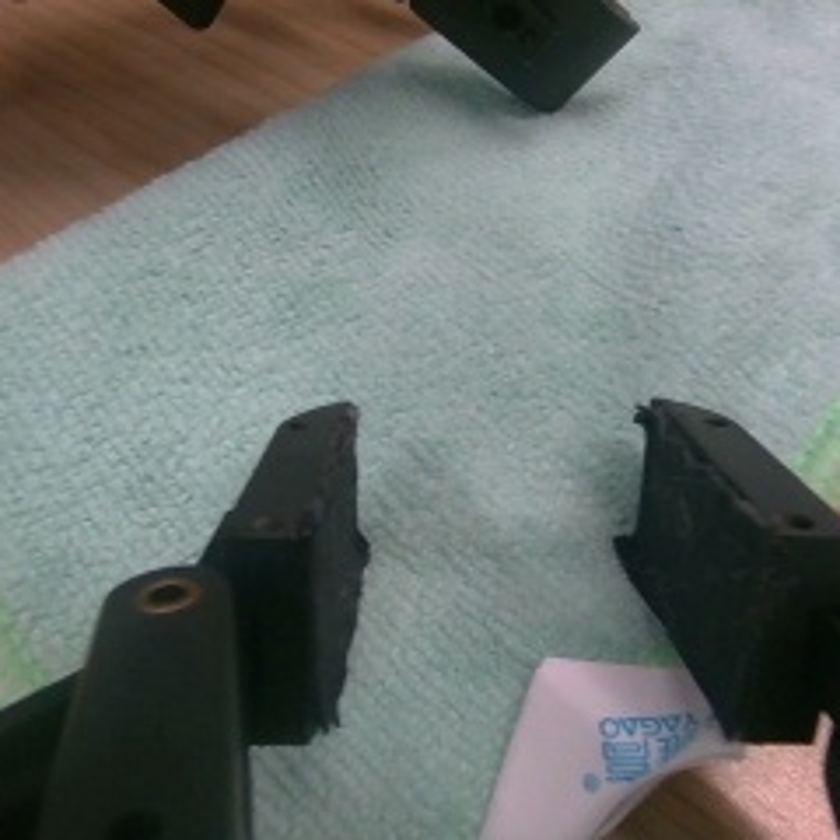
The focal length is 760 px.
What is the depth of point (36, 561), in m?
0.096
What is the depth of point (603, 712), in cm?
8.3
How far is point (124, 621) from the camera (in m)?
0.062
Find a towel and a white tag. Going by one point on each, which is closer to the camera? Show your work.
Towel: pixel (740, 239), depth ≈ 12.3 cm
White tag: pixel (614, 726), depth ≈ 8.2 cm
Compare the depths: 8.2 < 12.3
Answer: white tag
